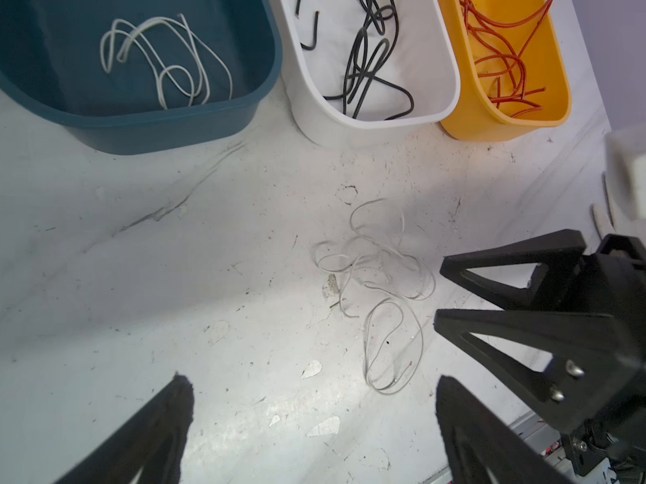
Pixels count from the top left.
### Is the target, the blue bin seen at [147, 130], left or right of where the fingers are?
Left, no doubt.

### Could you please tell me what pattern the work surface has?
Grey marble-like veining

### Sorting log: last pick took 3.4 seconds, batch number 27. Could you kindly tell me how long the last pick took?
The last pick took 3.4 seconds.

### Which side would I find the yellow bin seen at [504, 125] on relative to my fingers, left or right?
Right, no doubt.

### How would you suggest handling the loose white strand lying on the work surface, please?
Please pinch it gently and lift it slowly so that its loops don't tangle further.

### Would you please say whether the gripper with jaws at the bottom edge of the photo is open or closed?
The gripper is open, with its two jaws spread well apart.

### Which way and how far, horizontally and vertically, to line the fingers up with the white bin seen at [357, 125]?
3.3 cm right and 6.6 cm up.

